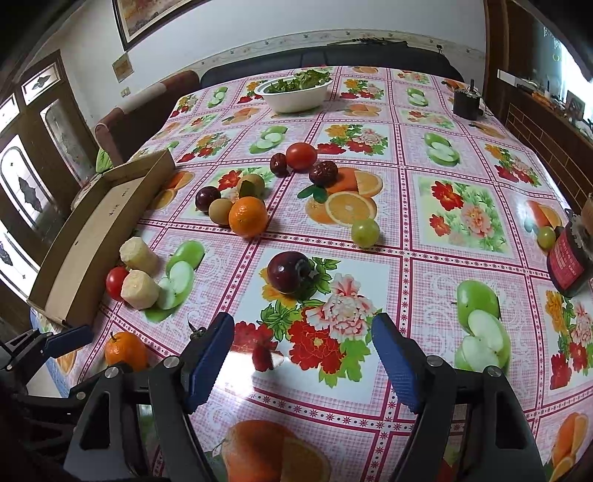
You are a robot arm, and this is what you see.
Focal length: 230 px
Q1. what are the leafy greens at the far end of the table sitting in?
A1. The leafy greens are in a white bowl.

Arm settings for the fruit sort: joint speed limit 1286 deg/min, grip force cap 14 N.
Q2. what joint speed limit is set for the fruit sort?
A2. The joint speed limit is 1286 deg/min.

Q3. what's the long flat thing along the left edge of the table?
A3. It's a shallow, open brown cardboard box or tray.

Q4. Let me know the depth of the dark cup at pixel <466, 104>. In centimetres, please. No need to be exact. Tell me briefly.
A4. From the lens, the dark cup at pixel <466, 104> is about 28 cm away.

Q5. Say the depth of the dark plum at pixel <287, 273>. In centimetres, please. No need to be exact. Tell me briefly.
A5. The depth of the dark plum at pixel <287, 273> is 14 cm.

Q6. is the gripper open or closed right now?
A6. The gripper is open, with a wide gap between its fingers.

